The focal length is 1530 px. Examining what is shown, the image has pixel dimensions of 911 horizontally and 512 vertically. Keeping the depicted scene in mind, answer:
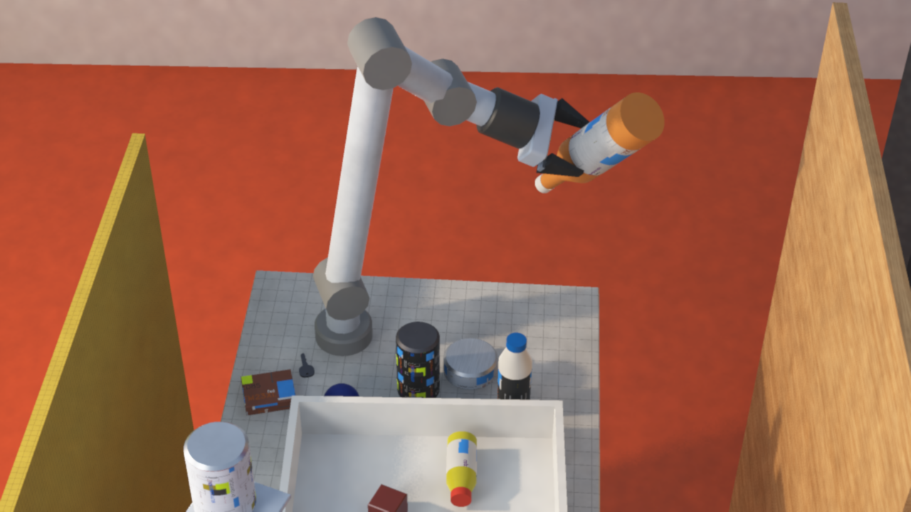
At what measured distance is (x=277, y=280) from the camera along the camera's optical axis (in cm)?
255.4

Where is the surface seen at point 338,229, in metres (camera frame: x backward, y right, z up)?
(-2.287, -0.175, 0.040)

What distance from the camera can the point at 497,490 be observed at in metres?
2.227

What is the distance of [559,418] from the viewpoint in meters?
2.234

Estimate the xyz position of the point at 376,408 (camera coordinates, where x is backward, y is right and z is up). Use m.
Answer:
(-2.262, -0.117, -0.226)

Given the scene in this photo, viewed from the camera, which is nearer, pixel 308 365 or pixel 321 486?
pixel 321 486

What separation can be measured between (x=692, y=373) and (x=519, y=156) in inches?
59.73

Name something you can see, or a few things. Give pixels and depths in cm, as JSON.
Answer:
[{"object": "bottle", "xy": [608, 139], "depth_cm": 226.3}]

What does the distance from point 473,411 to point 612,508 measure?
122.4 cm

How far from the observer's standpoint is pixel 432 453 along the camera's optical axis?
227.7cm

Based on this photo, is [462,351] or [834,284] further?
[462,351]

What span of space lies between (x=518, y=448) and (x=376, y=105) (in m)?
0.558

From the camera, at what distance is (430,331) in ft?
7.537

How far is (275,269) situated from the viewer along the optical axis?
3960 mm

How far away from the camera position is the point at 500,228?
408.4cm

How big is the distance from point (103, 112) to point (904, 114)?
88.43 inches

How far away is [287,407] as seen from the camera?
7.677 ft
